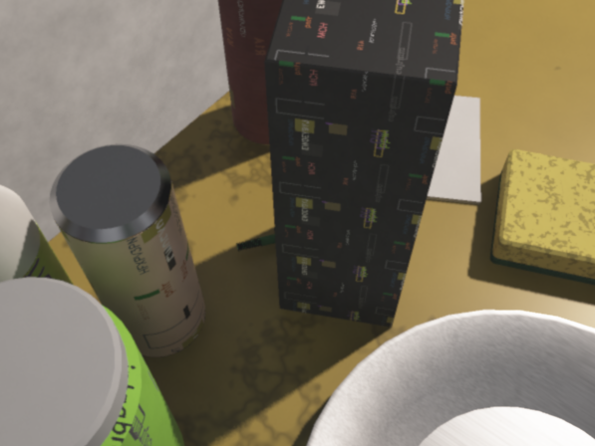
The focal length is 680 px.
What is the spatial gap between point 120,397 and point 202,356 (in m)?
0.153

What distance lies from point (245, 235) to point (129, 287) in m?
0.131

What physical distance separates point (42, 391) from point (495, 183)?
32.6 centimetres

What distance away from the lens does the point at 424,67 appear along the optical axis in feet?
0.772

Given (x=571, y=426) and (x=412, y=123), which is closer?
(x=412, y=123)

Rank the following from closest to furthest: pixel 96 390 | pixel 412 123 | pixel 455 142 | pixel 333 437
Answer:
pixel 96 390 < pixel 412 123 < pixel 333 437 < pixel 455 142

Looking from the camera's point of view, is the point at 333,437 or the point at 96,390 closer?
the point at 96,390

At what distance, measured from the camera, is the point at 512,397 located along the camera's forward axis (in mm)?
370

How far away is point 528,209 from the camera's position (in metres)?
0.412

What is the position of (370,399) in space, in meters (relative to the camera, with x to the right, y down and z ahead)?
(0.038, 0.093, 0.358)

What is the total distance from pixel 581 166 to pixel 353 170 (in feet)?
0.708

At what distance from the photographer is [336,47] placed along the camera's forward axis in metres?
0.241

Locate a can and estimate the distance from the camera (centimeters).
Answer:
(132, 244), 28.5 centimeters

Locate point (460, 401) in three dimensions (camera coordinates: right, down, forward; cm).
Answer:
(8.9, 9.7, 36.8)

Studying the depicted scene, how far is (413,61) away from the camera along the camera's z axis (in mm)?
237

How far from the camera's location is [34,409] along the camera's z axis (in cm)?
22.7

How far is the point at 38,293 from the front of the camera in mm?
251

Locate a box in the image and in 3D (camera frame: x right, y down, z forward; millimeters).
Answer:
[356, 138], at (23, -33, 264)

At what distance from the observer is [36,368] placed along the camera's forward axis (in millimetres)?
235
